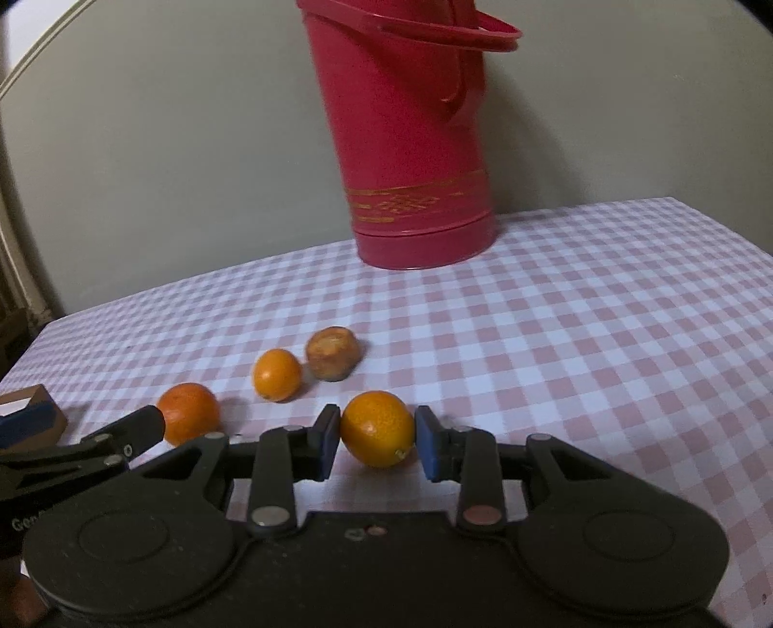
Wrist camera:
Under the rule 'ignore the red flask at [401, 77] unless it is the farther of it and the smoother orange fruit at [377, 423] from the lens', is the red flask at [401, 77] ignored?
no
Pulled directly away from the camera, would the smoother orange fruit at [377, 423] lead the way ahead of the red flask at [401, 77]?
no
In standard image coordinates, where y grows downward, which of the brown fruit at [334, 354] or the red flask at [401, 77] has the larger y value?
the brown fruit
